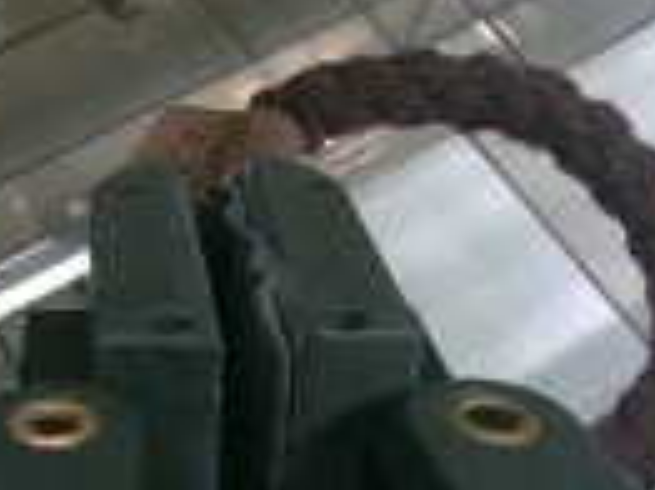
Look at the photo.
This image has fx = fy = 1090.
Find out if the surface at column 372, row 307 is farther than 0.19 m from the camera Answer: no
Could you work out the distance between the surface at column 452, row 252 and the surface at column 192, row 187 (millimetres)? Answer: 92 mm
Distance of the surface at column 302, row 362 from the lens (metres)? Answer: 0.078 m
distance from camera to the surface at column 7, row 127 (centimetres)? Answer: 18.1 cm
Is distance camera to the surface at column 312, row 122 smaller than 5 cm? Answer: no
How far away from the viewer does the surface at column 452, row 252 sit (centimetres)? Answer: 18.9 cm
